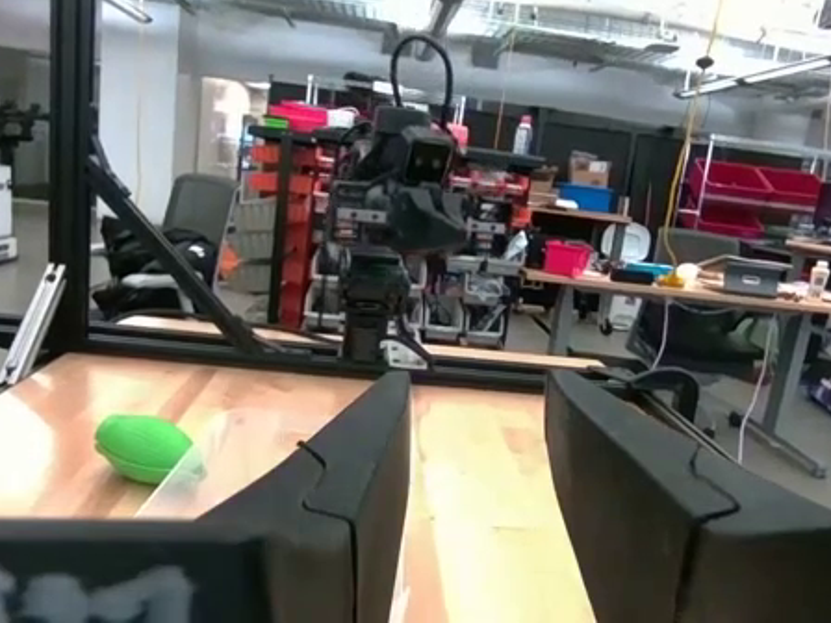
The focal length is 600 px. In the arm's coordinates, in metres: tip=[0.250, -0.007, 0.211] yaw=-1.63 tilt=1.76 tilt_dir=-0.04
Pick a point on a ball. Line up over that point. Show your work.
Ball: pixel (141, 444)
Spot straight below the gripper: below the image
Gap right in the image ~ -0.202 m
Gap up in the image ~ 0.323 m
Image right, in the arm's axes = (cos(yaw), sin(yaw)) = (cos(-1.63), sin(-1.63)) = (-0.059, -0.998)
Image up, in the arm's axes = (-sin(yaw), cos(yaw)) = (0.998, -0.059)
Move = gap right * image right + gap up * image up = -0.202 * (-0.059, -0.998) + 0.323 * (0.998, -0.059) = (0.334, 0.183) m
New position = tip + move = (0.250, -0.007) + (0.334, 0.183) = (0.584, 0.176) m
Distance to move = sqrt(0.334**2 + 0.183**2) = 0.381 m
Already lined up (within 0.02 m)? 0.381 >= 0.02, so no
